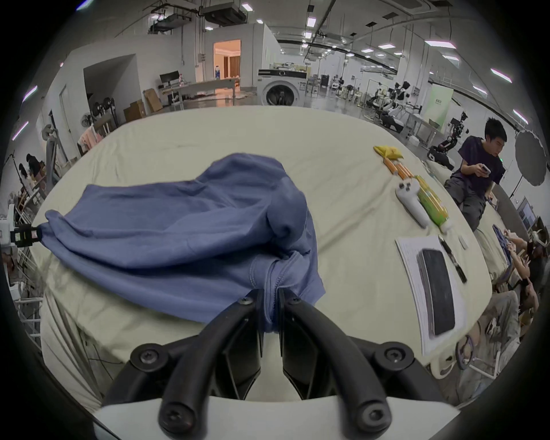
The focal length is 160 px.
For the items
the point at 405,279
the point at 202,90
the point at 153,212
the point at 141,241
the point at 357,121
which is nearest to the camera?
the point at 141,241

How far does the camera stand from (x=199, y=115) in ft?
2.168

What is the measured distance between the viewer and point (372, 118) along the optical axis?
3.778 m

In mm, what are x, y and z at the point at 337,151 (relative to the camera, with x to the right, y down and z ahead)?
(189, -208, 440)

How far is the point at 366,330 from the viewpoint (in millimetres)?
157

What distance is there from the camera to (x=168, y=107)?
12.101 ft

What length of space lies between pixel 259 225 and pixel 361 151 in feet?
1.649

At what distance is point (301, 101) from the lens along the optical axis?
1637 millimetres

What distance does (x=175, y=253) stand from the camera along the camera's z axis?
0.452ft

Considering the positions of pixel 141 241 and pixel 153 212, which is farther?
pixel 153 212

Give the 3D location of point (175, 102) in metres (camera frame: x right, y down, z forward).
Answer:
(-3.421, -4.054, 3.912)

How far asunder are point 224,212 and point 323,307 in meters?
0.186

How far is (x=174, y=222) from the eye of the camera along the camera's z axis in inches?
8.80

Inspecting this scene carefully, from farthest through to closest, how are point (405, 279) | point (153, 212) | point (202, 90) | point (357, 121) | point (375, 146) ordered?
point (202, 90), point (357, 121), point (375, 146), point (153, 212), point (405, 279)

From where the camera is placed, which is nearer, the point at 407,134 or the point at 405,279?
the point at 405,279

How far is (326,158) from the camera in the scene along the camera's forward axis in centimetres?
40.5

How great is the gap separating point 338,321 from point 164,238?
0.243 metres

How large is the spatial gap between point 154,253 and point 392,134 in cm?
463.5

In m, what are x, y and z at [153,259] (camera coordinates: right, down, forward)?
(-0.124, 0.039, 0.134)

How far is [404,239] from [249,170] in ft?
1.052

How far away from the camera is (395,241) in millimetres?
243

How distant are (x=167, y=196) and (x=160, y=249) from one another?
0.548ft

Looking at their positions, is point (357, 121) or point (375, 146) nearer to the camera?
point (375, 146)
